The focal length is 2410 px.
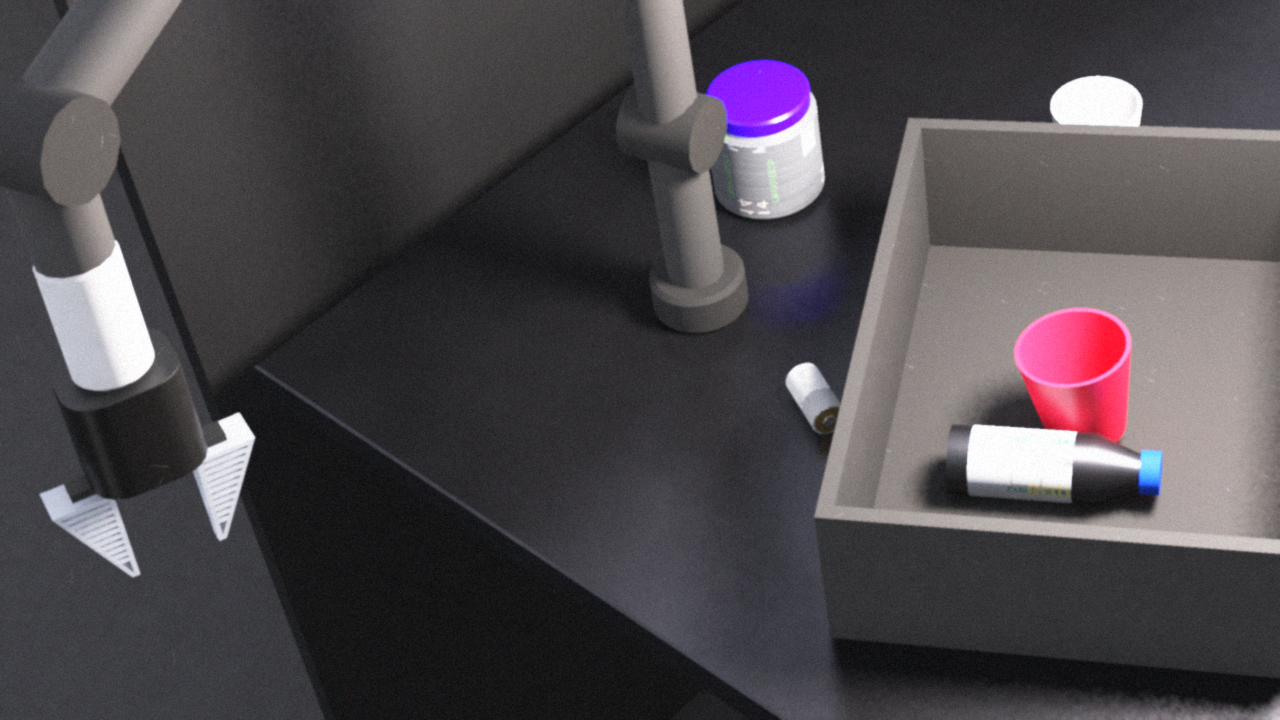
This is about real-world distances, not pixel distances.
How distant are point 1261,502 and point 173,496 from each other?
1761 millimetres

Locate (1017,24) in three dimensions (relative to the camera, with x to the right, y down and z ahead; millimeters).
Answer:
(322, -286, 2056)

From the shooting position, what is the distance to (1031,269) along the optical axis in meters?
1.831

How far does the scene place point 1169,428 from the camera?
5.561ft

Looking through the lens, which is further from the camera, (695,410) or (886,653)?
(695,410)

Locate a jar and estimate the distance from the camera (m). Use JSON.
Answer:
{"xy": [767, 141], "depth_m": 1.861}

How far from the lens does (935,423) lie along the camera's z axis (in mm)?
1730

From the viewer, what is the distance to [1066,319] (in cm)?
167.6

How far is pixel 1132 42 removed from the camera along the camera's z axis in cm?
201.6

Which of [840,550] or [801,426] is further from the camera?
[801,426]

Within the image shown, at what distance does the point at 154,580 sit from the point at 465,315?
121.6 centimetres

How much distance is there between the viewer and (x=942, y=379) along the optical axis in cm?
176.1

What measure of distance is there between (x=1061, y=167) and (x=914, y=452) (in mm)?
248

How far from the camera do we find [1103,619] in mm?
1532

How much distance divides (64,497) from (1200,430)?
804 millimetres

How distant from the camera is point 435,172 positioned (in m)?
2.042

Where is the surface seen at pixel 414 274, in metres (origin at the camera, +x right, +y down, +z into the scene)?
(-0.181, -0.069, 1.933)

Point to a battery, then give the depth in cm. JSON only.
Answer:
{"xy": [814, 397], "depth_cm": 173.5}

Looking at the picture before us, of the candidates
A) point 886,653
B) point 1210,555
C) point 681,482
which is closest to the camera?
point 1210,555
